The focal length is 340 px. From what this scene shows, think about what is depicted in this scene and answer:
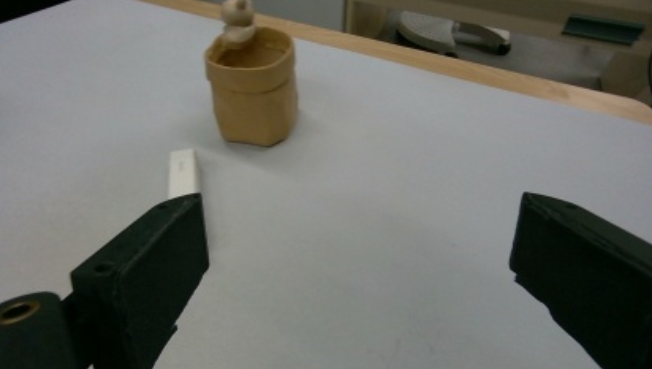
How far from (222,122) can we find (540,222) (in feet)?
0.82

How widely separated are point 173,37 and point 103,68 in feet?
0.33

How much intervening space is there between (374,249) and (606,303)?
0.17 meters

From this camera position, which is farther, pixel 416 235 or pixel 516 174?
pixel 516 174

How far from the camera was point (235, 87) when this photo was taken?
0.820ft

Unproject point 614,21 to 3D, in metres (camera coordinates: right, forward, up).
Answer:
(0.921, 1.089, 0.520)

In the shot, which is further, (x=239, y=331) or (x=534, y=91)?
(x=534, y=91)

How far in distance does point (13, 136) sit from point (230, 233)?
227 mm

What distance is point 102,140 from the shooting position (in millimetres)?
297

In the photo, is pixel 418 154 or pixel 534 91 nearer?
pixel 418 154

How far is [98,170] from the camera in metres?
0.27

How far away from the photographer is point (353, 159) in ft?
0.96

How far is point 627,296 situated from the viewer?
62 millimetres

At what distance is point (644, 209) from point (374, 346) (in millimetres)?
244

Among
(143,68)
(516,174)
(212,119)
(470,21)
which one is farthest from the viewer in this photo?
(470,21)

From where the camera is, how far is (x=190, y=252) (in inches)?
3.22

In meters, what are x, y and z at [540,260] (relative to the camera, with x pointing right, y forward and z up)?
(0.051, 0.080, -0.018)

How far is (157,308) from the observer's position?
69 mm

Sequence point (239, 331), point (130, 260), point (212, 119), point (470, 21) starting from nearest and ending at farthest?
point (130, 260), point (239, 331), point (212, 119), point (470, 21)

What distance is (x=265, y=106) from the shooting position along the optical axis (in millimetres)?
264

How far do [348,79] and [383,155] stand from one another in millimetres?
130

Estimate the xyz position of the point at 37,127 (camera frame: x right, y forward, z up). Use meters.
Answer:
(-0.259, 0.305, 0.051)

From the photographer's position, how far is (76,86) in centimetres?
35.6
